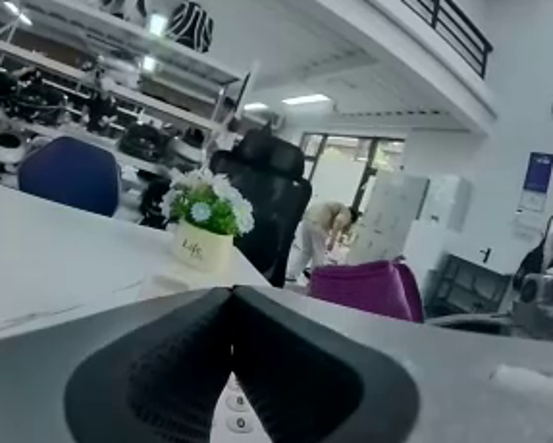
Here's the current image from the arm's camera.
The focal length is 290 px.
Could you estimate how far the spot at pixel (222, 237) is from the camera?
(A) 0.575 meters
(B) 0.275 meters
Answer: A
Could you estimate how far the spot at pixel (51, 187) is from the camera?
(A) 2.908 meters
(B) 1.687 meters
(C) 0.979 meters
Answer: C
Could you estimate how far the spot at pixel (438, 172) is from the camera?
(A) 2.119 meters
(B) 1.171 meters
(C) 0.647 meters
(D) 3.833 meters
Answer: D
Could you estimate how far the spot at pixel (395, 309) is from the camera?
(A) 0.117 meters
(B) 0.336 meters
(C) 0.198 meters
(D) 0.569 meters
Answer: C
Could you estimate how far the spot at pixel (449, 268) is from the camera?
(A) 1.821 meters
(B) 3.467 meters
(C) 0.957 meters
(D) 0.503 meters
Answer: B
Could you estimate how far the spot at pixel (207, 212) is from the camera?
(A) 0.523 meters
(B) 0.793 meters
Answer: A
